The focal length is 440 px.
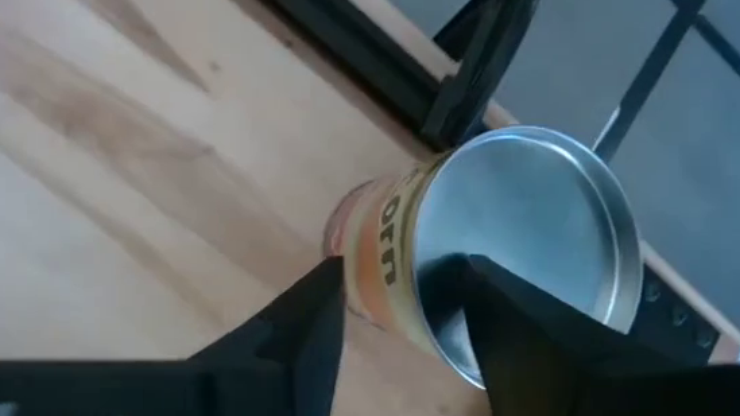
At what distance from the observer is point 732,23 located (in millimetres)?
1397

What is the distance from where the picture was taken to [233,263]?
17.8cm

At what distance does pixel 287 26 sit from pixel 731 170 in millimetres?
1616

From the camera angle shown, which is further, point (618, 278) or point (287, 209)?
point (287, 209)

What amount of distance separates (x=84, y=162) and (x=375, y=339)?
138mm

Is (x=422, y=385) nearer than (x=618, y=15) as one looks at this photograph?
Yes

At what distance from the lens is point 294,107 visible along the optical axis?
189 mm

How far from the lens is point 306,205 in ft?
0.62

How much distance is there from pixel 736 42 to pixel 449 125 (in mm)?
1734

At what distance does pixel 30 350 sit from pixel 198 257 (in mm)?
66

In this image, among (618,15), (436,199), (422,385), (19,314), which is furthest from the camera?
(618,15)

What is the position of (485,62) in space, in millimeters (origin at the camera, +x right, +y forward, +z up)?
(46, 175, 58)

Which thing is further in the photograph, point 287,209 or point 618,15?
point 618,15

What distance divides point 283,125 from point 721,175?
1.58 meters

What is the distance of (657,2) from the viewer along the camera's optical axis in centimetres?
129.7

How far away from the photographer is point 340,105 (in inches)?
7.70

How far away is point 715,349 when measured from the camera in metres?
0.23

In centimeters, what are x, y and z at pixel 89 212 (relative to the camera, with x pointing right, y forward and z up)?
(-10.7, 16.3, -0.2)

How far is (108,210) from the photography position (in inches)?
6.50

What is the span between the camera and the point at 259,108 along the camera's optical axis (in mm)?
185

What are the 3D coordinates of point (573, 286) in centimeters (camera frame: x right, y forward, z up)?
(5.4, 11.7, -2.1)

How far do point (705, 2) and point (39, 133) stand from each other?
1.78m

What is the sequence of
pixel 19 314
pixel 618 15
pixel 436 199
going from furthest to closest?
pixel 618 15 → pixel 19 314 → pixel 436 199
